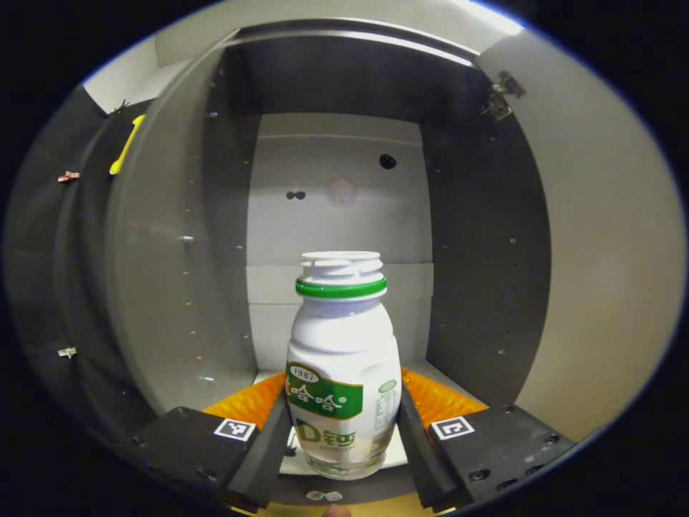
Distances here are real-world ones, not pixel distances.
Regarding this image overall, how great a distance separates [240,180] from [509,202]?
1.305 feet

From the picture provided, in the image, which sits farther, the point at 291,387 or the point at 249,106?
the point at 249,106

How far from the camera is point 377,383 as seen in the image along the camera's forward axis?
86 mm

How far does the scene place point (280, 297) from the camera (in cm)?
39.4

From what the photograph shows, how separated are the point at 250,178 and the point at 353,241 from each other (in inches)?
9.62

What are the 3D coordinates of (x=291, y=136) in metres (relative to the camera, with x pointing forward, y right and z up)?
(0.406, -0.110, 0.287)

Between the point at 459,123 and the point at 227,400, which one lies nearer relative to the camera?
the point at 227,400

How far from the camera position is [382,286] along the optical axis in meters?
0.099

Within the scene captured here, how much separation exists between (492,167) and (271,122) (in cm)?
43.8

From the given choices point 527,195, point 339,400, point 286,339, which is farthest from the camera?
point 286,339

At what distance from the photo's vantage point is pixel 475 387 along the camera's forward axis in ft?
0.839

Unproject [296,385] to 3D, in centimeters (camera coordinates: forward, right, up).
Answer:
(8.9, -2.2, -6.6)

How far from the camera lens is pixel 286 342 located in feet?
1.301

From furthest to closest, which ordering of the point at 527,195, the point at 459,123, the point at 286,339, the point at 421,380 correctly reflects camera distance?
1. the point at 286,339
2. the point at 459,123
3. the point at 527,195
4. the point at 421,380

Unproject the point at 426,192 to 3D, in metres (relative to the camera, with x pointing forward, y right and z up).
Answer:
(0.447, 0.174, 0.160)

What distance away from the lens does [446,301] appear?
0.380 m

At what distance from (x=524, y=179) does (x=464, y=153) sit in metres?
0.144

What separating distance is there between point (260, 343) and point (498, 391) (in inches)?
16.25

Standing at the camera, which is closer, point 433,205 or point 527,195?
point 527,195

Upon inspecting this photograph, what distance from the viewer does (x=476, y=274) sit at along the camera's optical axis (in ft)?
0.987

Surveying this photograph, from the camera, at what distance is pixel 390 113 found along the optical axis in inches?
16.34

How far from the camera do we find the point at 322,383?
81mm

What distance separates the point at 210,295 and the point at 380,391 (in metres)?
0.224
